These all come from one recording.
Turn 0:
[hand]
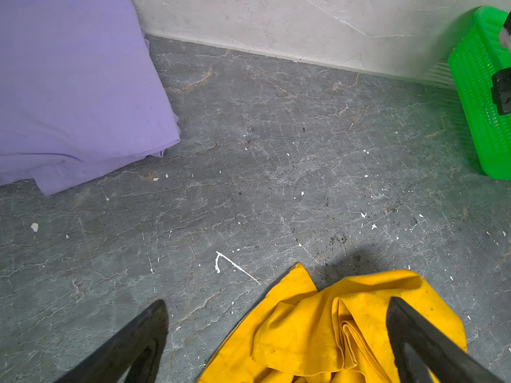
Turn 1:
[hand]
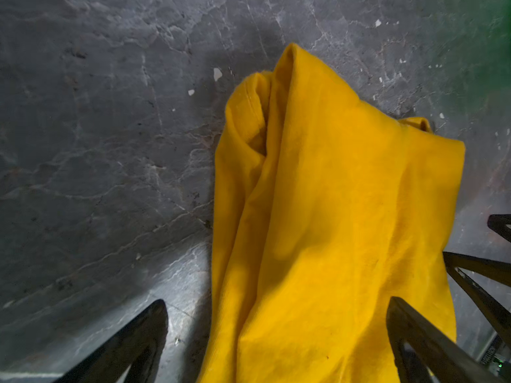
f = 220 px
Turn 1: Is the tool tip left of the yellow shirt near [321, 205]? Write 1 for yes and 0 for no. 1
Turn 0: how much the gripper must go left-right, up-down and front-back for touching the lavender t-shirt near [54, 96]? For the tool tip to get to the lavender t-shirt near [54, 96], move it 26.8cm to the left, 6.1cm up and 22.0cm forward.
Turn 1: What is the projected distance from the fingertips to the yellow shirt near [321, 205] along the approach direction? For the fingertips to be even with the yellow shirt near [321, 205], the arm must advance 3.9cm.
